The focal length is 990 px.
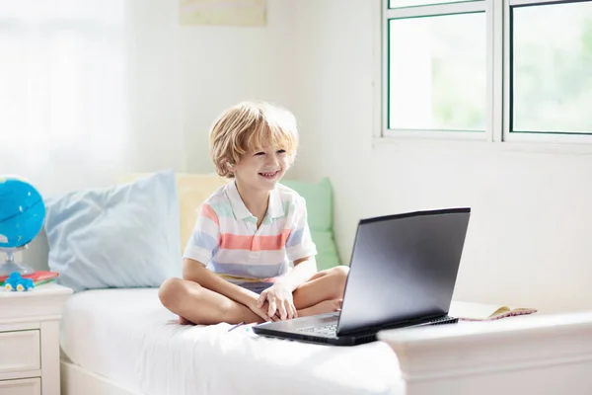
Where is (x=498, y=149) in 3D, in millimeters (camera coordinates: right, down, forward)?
(615, -145, 2992)

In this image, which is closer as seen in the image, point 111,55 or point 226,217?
point 226,217

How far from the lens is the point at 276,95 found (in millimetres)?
3875

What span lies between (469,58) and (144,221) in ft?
3.86

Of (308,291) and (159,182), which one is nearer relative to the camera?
(308,291)

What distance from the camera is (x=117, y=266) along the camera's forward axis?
311cm

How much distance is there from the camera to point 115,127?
137 inches

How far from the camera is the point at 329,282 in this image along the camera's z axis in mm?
2467

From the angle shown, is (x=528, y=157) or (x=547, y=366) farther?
(x=528, y=157)

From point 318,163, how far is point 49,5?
1171 mm

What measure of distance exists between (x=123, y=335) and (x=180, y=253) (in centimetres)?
66

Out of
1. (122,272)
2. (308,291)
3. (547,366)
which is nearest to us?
(547,366)

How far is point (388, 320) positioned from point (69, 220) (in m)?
1.56

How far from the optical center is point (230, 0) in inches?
146

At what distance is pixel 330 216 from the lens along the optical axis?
3705 mm

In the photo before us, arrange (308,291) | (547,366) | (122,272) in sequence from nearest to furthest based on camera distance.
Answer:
(547,366) → (308,291) → (122,272)

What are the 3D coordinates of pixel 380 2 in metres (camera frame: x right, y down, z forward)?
(0.30, -0.69, 3.50)

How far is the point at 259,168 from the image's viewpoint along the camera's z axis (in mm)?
2518

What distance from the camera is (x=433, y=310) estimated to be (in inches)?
79.6

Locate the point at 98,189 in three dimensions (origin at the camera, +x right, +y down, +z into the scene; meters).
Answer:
(-0.66, -0.03, 3.30)

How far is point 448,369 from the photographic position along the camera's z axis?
1.43 m

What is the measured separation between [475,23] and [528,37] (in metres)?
0.26

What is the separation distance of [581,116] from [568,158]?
0.15 meters
